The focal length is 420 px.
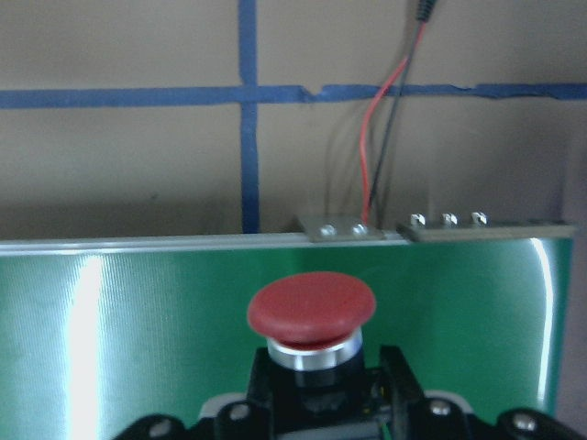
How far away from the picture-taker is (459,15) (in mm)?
242

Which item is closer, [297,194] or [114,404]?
[114,404]

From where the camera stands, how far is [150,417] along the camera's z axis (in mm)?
106

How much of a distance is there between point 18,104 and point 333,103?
17.7 cm

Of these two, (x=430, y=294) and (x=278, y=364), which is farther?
(x=430, y=294)

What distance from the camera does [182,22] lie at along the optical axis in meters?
0.234

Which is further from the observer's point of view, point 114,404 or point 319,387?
point 114,404

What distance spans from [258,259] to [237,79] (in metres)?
0.113

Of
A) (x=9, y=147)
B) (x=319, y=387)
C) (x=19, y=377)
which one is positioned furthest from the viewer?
(x=9, y=147)

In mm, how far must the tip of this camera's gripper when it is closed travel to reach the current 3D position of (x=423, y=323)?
60

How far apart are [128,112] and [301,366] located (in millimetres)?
179

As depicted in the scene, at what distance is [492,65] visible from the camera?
248mm

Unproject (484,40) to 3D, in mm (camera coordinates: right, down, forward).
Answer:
(108, -102, 245)

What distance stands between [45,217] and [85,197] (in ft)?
0.088

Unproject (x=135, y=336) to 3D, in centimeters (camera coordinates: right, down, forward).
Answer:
(-7.3, 5.4, 18.9)

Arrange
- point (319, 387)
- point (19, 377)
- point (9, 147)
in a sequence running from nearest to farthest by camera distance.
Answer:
point (319, 387)
point (19, 377)
point (9, 147)

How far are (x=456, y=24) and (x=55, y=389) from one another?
28.0cm

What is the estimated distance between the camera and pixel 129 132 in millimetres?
242

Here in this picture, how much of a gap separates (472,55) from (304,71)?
99 millimetres

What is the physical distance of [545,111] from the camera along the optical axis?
254 millimetres

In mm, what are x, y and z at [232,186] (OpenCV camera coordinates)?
(-39, -18, 250)

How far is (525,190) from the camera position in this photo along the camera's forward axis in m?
0.261

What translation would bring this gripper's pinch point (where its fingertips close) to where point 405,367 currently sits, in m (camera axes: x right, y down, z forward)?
(0.024, -0.011, -0.021)

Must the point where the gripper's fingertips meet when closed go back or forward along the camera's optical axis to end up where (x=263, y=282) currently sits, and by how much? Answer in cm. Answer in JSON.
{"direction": "forward", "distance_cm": 2.9}

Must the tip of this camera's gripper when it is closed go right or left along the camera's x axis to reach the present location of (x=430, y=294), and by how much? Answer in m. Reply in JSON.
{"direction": "right", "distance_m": 0.049}

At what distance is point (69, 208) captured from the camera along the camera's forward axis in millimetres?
247

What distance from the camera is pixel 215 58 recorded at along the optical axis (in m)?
0.238
